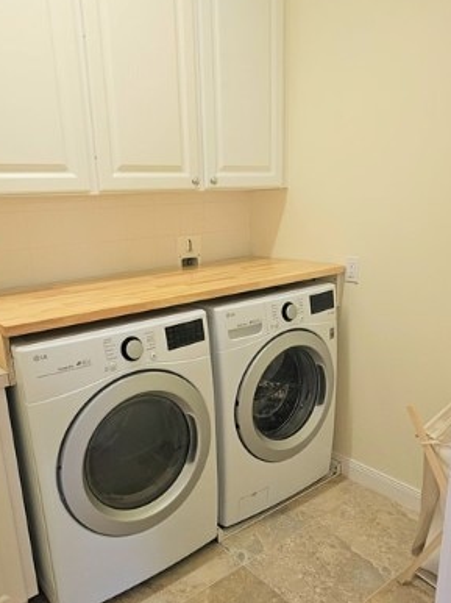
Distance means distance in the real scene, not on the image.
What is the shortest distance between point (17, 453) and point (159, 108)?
4.36 feet

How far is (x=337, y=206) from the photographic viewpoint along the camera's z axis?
2.16 m

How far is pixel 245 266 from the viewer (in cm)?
225

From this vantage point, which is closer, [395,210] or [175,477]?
[175,477]

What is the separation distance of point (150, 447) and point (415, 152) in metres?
1.46

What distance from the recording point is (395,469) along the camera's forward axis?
82.7 inches

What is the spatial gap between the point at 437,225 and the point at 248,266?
79 centimetres

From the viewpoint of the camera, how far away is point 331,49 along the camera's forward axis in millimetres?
2081

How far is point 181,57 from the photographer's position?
1.90 metres

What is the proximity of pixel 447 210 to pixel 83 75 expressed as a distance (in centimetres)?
136

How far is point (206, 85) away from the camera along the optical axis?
6.53 ft

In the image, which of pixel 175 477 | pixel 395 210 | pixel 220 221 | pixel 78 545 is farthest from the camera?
pixel 220 221

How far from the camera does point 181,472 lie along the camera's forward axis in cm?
166

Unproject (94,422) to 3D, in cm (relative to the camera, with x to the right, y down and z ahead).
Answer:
(-39, 37, 137)

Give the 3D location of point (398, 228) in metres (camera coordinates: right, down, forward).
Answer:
(0.68, -0.27, 1.97)

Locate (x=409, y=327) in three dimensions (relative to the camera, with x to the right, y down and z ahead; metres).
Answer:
(0.74, 0.12, 1.99)

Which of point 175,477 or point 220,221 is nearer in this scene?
point 175,477

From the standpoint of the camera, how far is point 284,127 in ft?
7.51

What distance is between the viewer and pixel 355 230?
212cm

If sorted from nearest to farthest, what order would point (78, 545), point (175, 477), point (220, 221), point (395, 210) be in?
point (78, 545), point (175, 477), point (395, 210), point (220, 221)

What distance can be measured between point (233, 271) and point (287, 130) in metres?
0.71

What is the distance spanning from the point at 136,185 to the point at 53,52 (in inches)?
19.0

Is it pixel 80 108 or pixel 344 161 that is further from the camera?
pixel 344 161
